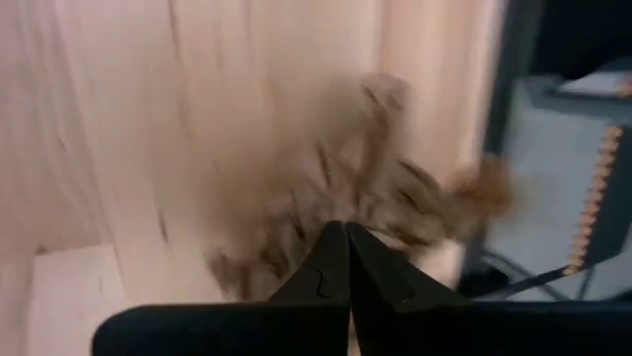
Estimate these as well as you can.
1. I want to know how far the spot at pixel column 190, row 242 is from the camera. In inches, please. No need to be exact.
4
2. Would you say the spot at pixel column 115, row 238 or the spot at pixel column 483, row 152 is farther from the camera?
spot at pixel column 483, row 152
3. How far into the scene is the spot at pixel column 325, row 195, counting from the camera? In inches, please. No need to be exact.
4
4. What is the distance between the spot at pixel column 483, row 152 and the spot at pixel column 325, row 195, measured point to point? In inches, please. No need to be exact.
3
5. camera to the spot at pixel column 290, row 55 distance pls
In inches, please. No need to be exact.
4
6. I want to know how far the spot at pixel column 190, row 242 is from the spot at pixel column 333, row 233. In inches, please. No need to be exact.
2
7. camera to the spot at pixel column 248, row 250 distance pls
In inches, please. No need to be exact.
4
8. Are the camera and the spot at pixel column 333, row 233 separated by more than 6 in? (yes/no)
No
